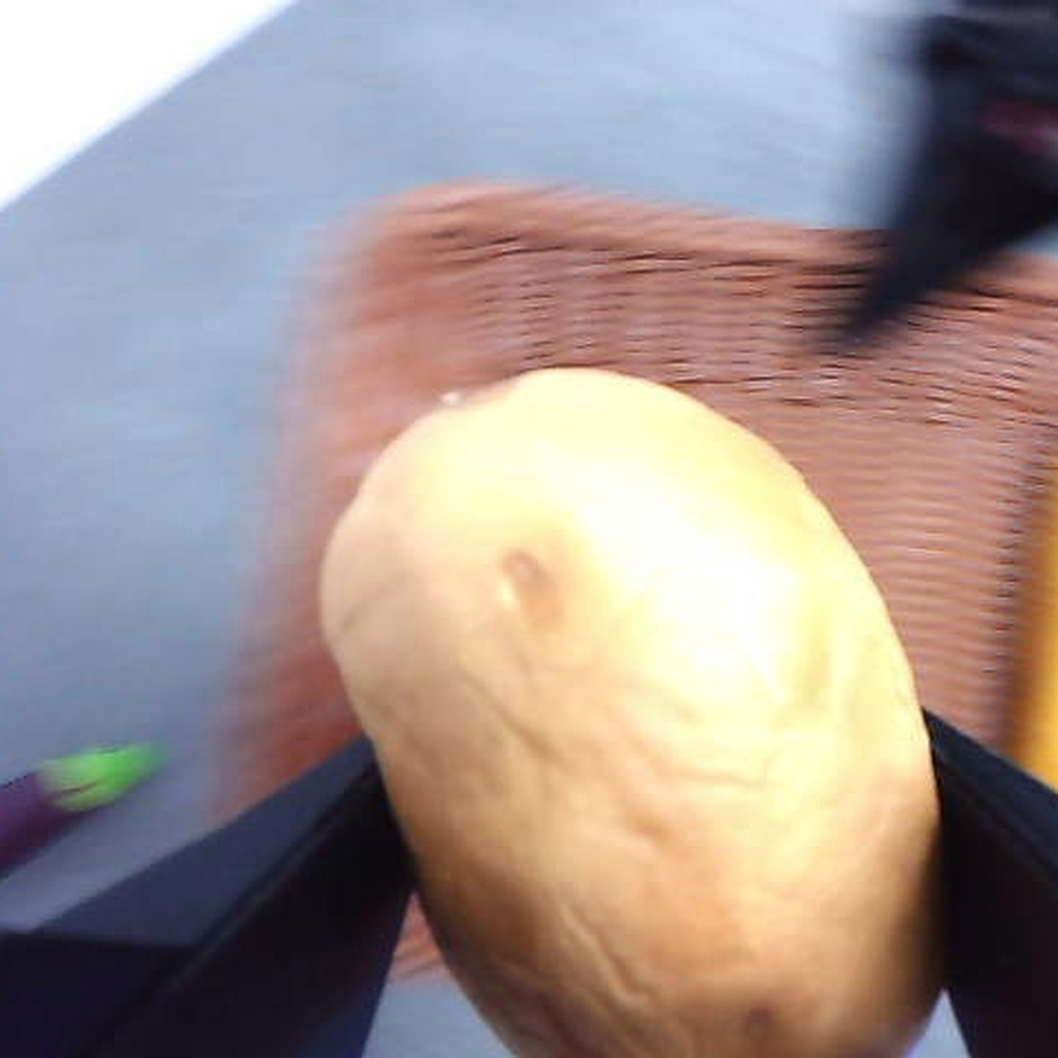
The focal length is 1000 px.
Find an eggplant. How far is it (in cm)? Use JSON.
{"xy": [27, 805], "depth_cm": 41.6}
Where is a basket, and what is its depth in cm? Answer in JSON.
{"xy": [666, 309], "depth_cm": 32.9}
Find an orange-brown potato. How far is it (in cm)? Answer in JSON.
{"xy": [633, 664], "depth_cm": 8.4}
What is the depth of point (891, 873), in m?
0.097
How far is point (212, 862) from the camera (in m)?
0.089
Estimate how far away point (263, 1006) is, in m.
0.093
